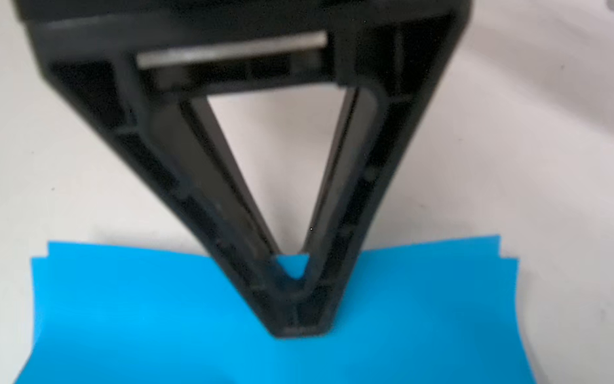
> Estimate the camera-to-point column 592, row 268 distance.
128 mm, roughly.
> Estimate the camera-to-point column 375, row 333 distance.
114 mm, roughly.
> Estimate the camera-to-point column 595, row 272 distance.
127 mm, roughly.
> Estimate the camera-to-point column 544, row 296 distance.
123 mm, roughly.
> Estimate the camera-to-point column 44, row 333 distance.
110 mm, roughly.
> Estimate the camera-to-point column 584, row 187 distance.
143 mm, roughly.
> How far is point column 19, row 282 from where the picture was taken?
Point column 19, row 282 sits about 120 mm away.
